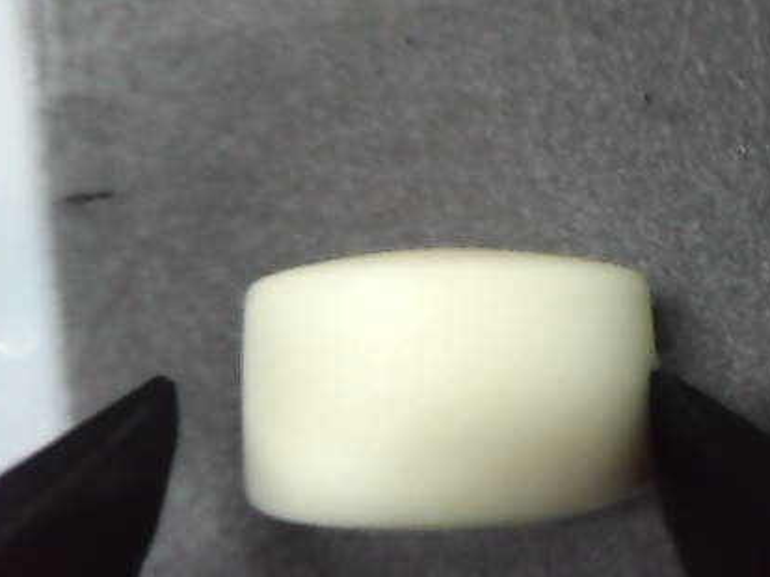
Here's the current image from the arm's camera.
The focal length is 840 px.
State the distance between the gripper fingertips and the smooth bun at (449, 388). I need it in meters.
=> 0.021 m
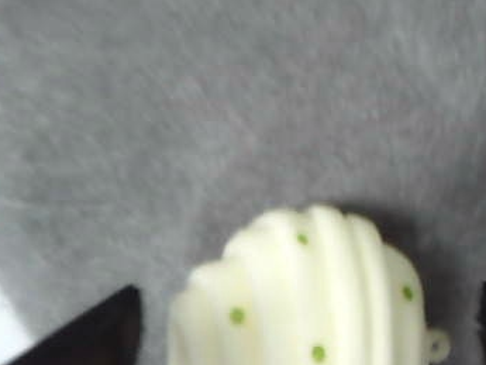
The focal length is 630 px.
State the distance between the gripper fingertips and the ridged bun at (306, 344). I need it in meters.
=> 0.010 m
